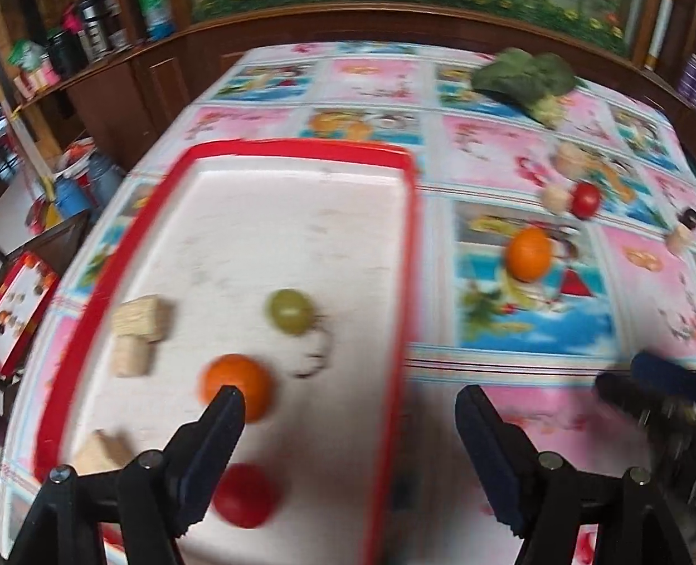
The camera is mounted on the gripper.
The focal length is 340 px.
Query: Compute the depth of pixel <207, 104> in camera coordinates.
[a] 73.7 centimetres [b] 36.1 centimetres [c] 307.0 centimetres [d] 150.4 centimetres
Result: [b]
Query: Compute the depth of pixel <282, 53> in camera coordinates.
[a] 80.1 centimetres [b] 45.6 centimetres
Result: [b]
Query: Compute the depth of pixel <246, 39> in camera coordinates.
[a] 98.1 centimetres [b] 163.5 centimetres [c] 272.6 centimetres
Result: [a]
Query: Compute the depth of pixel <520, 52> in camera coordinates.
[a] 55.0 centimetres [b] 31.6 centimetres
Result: [b]
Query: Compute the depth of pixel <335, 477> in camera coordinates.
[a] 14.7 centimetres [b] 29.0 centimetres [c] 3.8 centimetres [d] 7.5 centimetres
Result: [a]
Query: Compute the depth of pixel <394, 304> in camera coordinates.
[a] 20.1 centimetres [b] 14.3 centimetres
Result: [a]
